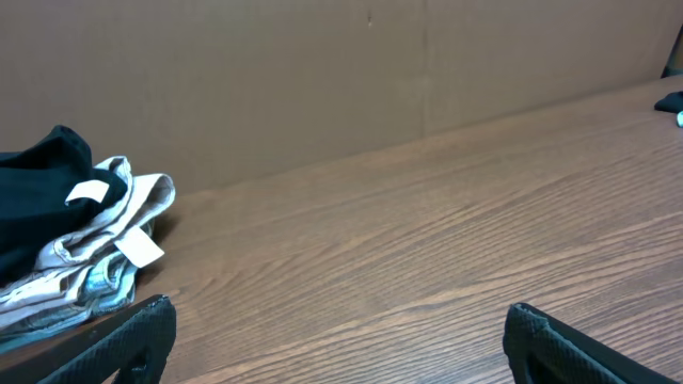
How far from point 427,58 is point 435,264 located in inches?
15.82

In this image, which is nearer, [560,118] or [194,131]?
[194,131]

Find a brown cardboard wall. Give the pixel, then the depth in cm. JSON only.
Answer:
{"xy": [319, 74], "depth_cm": 56.5}

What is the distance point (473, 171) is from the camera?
532 mm

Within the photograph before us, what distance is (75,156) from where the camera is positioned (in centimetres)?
39.5

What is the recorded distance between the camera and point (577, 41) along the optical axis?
27.46 inches

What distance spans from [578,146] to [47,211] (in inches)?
27.98

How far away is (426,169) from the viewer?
56.0 cm

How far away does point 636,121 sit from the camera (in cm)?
61.6

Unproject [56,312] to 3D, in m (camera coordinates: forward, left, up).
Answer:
(0.323, 0.270, -0.112)

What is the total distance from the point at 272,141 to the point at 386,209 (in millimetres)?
247

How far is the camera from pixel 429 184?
0.516m

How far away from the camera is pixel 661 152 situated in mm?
505

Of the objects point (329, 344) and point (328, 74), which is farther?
point (328, 74)

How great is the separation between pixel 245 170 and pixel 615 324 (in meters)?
0.531

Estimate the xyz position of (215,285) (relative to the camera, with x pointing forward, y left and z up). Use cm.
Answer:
(38.2, 14.1, -10.2)

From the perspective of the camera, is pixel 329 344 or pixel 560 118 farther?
pixel 560 118

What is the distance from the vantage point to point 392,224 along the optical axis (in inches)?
17.21
